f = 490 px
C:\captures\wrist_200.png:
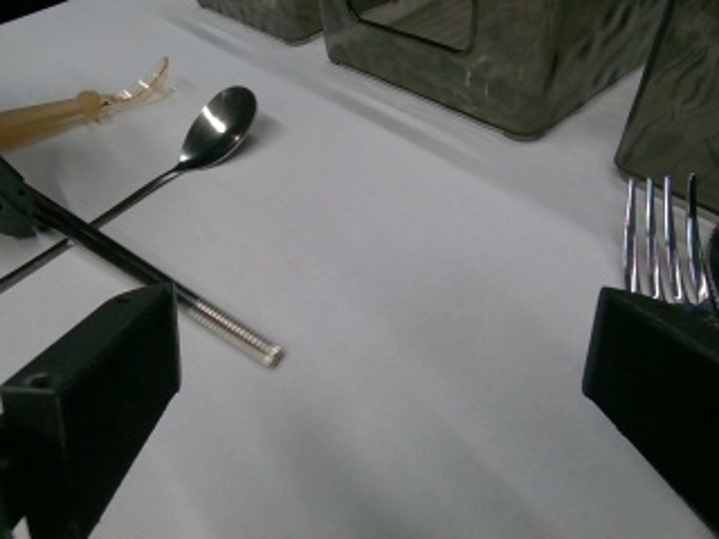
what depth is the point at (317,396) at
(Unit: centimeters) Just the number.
15.0

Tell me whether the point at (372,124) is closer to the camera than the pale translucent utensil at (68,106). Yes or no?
Yes.

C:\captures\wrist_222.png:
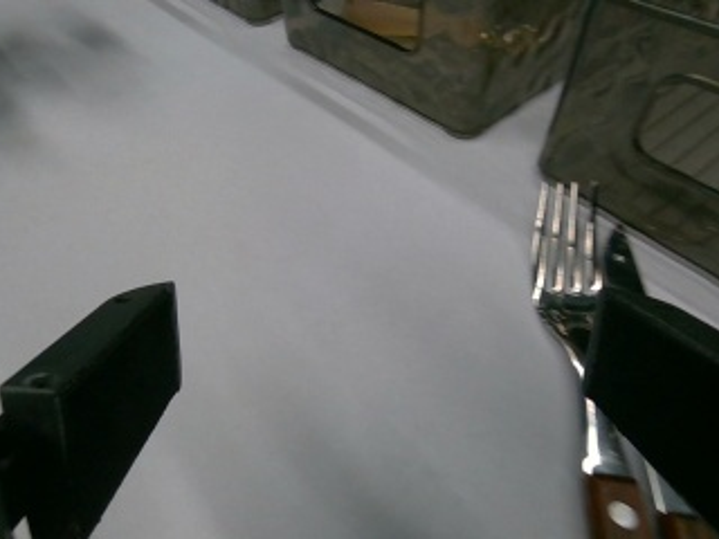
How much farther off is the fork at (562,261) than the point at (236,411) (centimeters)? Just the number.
3.1

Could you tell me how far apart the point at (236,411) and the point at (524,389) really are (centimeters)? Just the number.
9.2

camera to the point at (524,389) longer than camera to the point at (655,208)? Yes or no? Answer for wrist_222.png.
No.

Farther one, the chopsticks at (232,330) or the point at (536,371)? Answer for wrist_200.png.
chopsticks at (232,330)

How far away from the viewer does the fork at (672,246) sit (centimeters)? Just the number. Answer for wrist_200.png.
16.8

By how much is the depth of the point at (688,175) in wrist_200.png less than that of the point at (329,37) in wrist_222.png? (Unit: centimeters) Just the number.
9.1

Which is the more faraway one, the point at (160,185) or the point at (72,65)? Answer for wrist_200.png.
point at (72,65)

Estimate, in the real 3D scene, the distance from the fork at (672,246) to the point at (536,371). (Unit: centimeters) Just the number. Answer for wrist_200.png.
6.8

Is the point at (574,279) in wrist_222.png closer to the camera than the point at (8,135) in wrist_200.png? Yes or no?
Yes.

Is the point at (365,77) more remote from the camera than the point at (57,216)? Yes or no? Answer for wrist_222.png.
Yes.

